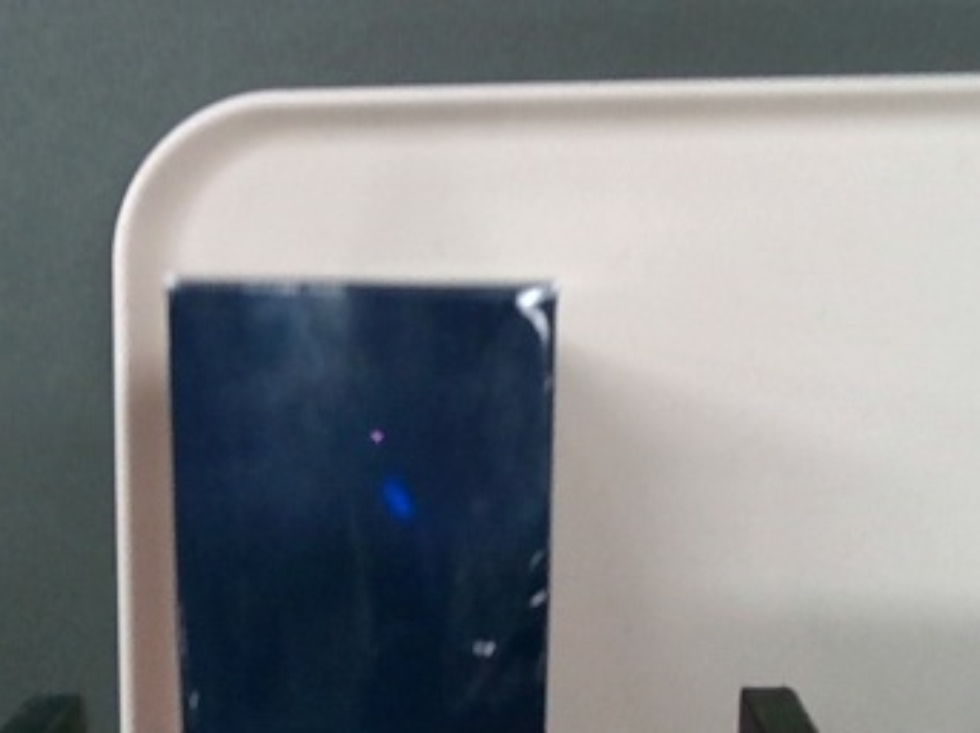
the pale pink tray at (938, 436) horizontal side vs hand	right
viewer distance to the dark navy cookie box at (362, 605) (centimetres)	17
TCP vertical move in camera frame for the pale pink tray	up
